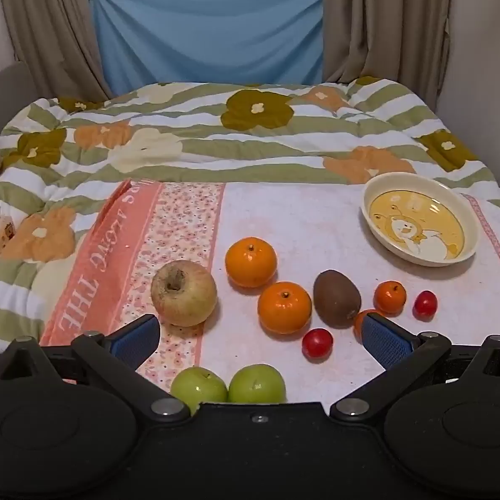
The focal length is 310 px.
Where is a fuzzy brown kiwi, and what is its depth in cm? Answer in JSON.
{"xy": [336, 297], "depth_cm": 33.0}
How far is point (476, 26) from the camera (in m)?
0.856
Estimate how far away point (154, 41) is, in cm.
128.9
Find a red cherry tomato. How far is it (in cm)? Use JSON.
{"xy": [316, 343], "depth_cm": 30.4}
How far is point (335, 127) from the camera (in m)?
0.945
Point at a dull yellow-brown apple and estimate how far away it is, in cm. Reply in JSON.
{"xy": [183, 293], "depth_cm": 30.9}
